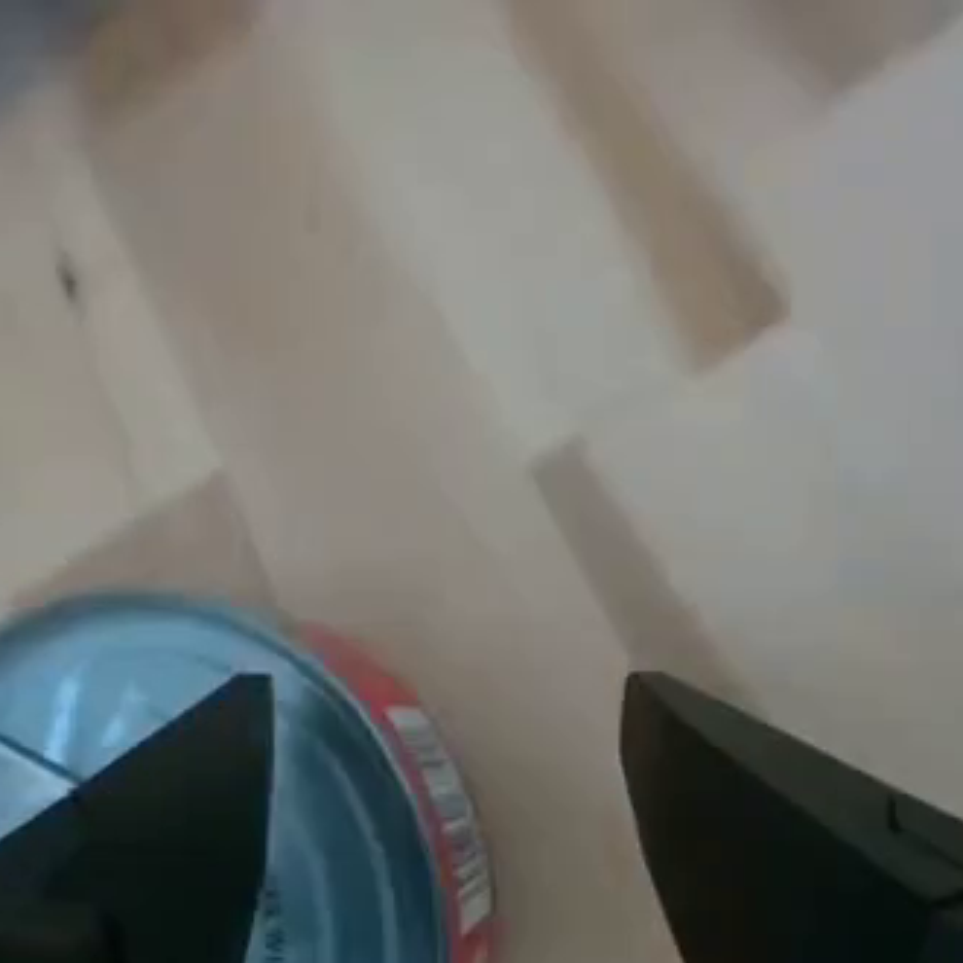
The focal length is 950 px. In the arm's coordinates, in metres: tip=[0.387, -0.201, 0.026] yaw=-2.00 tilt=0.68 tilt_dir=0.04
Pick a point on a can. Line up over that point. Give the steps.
Can: at (374, 920)
Going straight down, the gripper lands at: (526, 714)
Error right in the image: about -0.013 m
Error up in the image: about -0.026 m
Image right, in the arm's axes = (cos(yaw), sin(yaw)) = (cos(-2.00), sin(-2.00)) = (-0.416, -0.909)
Image up, in the arm's axes = (-sin(yaw), cos(yaw)) = (0.909, -0.416)
Move = error right * image right + error up * image up = -0.013 * (-0.416, -0.909) + (-0.026) * (0.909, -0.416) = (-0.018, 0.023) m
Target = tip + move = (0.387, -0.201) + (-0.018, 0.023) = (0.369, -0.178) m
Distance to move = sqrt((-0.018)^2 + 0.023^2) = 0.029 m
Already lined up (within 0.02 m)? 0.029 >= 0.02, so no
